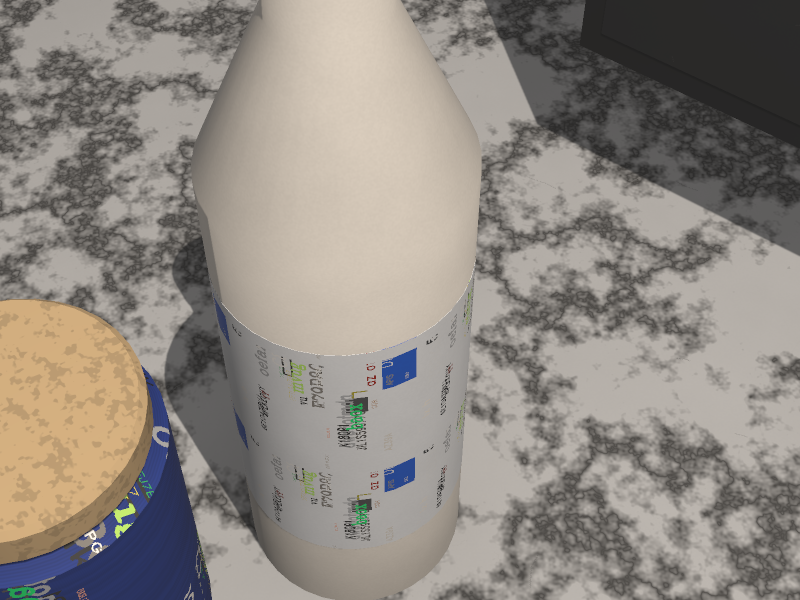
Guess how far the surface at (x=649, y=368) is from the lens.
a. 251 millimeters
b. 1126 millimeters
c. 532 millimeters
d. 2387 millimeters
Answer:
c
Work out how far the surface at (x=30, y=582) is from the camera's viewpoint.
a. 1327 millimeters
b. 2585 millimeters
c. 350 millimeters
d. 682 millimeters
Answer:
c
Could you check if the surface at (x=112, y=346) is closer to the camera than 800 millimeters?
a. No
b. Yes
Answer:
b
the surface at (x=657, y=74) further from lens than the surface at (x=2, y=462)
a. No
b. Yes
Answer:
b
Please verify whether the lens is less than 890 millimeters from the surface at (x=726, y=107).
a. Yes
b. No
Answer:
a
How far is the surface at (x=375, y=338) from me, looking through this camera?
a. 496 millimeters
b. 348 millimeters
Answer:
b
What is the true 3D distance from the surface at (x=2, y=462) to the surface at (x=726, y=107)?
a. 1254 millimeters
b. 302 millimeters
c. 615 millimeters
Answer:
b
